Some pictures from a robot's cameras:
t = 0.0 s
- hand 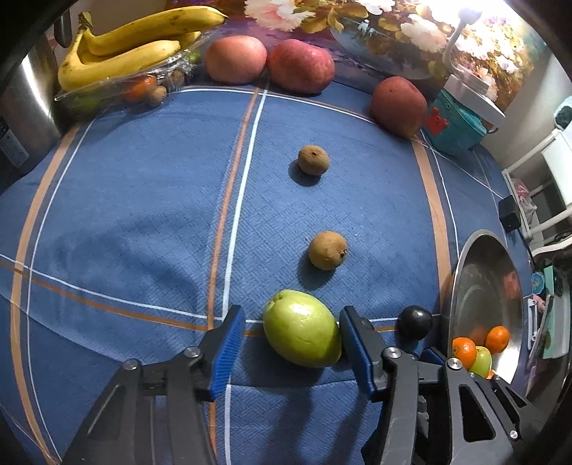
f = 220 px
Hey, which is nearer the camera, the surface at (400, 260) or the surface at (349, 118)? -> the surface at (400, 260)
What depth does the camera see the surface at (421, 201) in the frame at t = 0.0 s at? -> 20.1 cm
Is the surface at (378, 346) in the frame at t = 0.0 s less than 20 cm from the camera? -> yes
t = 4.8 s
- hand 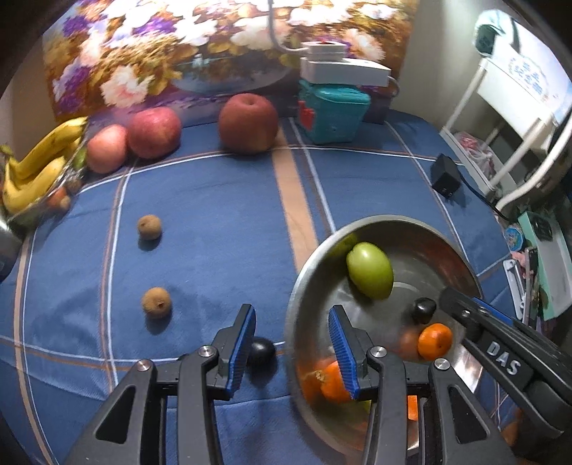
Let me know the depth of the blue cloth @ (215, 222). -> 21.0 cm
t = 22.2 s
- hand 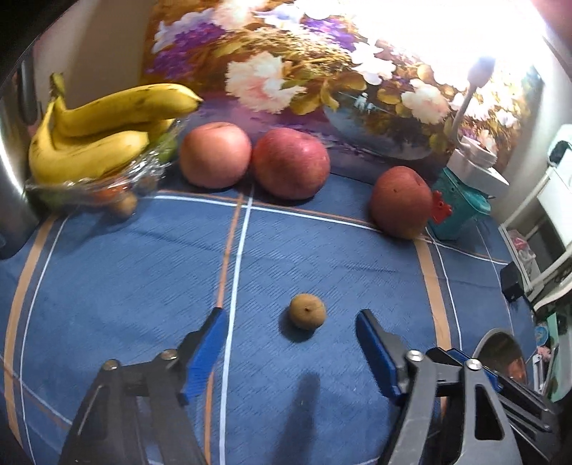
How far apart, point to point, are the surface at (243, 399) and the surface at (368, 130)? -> 29.9 cm
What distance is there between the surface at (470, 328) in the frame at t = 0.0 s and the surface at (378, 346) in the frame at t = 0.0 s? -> 20.3 cm
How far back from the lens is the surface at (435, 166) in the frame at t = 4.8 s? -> 29.5 cm
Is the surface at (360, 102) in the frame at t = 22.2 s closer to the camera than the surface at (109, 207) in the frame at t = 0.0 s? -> no
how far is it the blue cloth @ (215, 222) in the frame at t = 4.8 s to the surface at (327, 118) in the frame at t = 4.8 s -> 19.2 cm
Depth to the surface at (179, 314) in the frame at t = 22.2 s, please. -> 13.7 cm
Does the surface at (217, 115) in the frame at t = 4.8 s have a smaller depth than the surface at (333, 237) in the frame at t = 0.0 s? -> no
